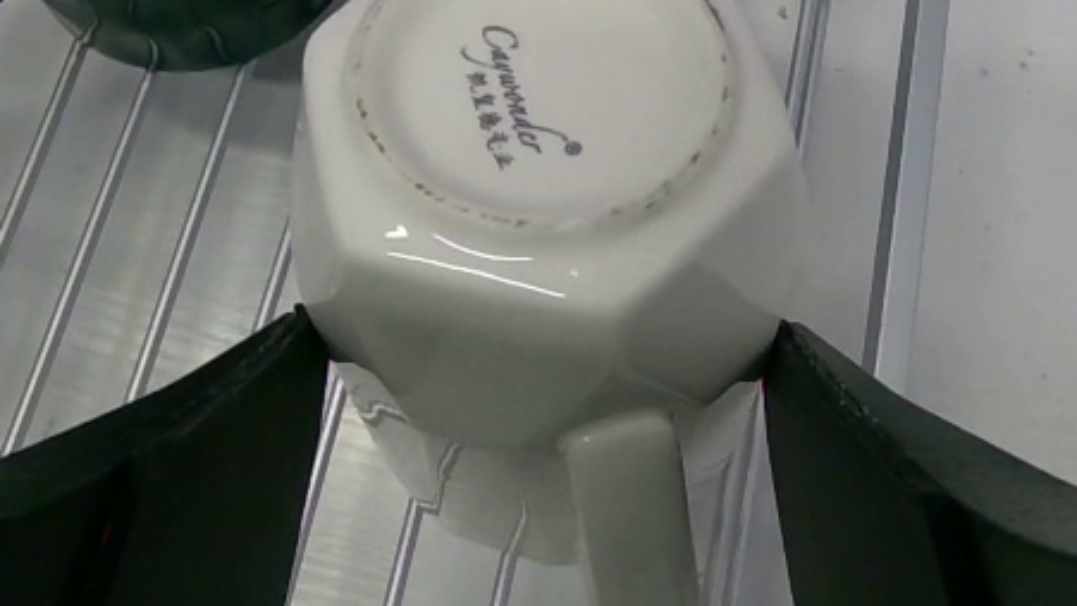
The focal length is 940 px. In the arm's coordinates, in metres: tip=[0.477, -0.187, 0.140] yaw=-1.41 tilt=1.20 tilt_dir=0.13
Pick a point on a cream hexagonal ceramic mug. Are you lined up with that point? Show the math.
Cream hexagonal ceramic mug: at (548, 227)
Spot straight below the gripper: (546, 338)
Error right in the image ~ -0.002 m
Error up in the image ~ 0.004 m
Image right, in the arm's axes = (cos(yaw), sin(yaw)) = (cos(-1.41), sin(-1.41)) = (0.160, -0.987)
Image up, in the arm's axes = (-sin(yaw), cos(yaw)) = (0.987, 0.160)
Move = error right * image right + error up * image up = -0.002 * (0.160, -0.987) + 0.004 * (0.987, 0.160) = (0.004, 0.003) m
Target = tip + move = (0.477, -0.187) + (0.004, 0.003) = (0.481, -0.184) m
Length of the move = sqrt(0.004**2 + 0.003**2) = 0.005 m
Lined up (within 0.02 m)? 0.005 < 0.02, so yes
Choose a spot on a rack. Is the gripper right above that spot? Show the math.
Rack: at (127, 251)
Spot straight below the gripper: (546, 338)
Error right in the image ~ -0.118 m
Error up in the image ~ 0.047 m
Image right, in the arm's axes = (cos(yaw), sin(yaw)) = (cos(-1.41), sin(-1.41)) = (0.160, -0.987)
Image up, in the arm's axes = (-sin(yaw), cos(yaw)) = (0.987, 0.160)
Move = error right * image right + error up * image up = -0.118 * (0.160, -0.987) + 0.047 * (0.987, 0.160) = (0.028, 0.124) m
Target = tip + move = (0.477, -0.187) + (0.028, 0.124) = (0.505, -0.063) m
Length of the move = sqrt(0.028**2 + 0.124**2) = 0.127 m
Lined up (within 0.02 m)? 0.127 >= 0.02, so no
